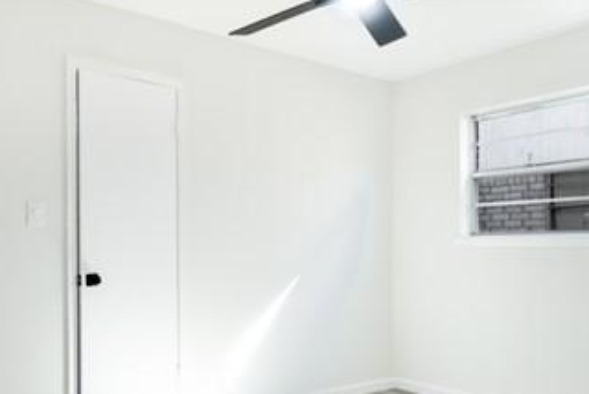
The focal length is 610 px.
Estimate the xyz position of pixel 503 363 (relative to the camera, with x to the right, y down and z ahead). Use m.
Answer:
(1.45, 1.17, 4.40)

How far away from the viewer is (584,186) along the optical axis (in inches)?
168

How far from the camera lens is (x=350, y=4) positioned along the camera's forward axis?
267 centimetres

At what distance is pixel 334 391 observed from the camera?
464cm

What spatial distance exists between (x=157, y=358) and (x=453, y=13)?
109 inches

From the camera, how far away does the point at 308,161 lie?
465cm

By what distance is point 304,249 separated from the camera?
4.58m

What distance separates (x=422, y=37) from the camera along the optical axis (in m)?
4.23

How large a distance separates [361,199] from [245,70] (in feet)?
4.74

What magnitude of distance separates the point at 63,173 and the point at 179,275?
980 millimetres

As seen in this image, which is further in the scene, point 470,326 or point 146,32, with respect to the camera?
point 470,326

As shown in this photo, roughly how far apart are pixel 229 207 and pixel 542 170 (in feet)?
7.18

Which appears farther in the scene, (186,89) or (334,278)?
(334,278)

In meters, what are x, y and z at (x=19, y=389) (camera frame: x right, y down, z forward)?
(-1.45, 1.01, 3.09)

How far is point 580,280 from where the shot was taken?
160 inches

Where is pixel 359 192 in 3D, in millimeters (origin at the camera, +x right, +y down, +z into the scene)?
(511, -34, 4982)

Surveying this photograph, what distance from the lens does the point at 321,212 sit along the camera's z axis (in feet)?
15.4

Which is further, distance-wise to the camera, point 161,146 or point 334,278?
point 334,278

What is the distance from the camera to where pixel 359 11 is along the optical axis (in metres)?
2.75

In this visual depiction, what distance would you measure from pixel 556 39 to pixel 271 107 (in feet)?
6.36

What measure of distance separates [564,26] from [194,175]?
2.56 metres
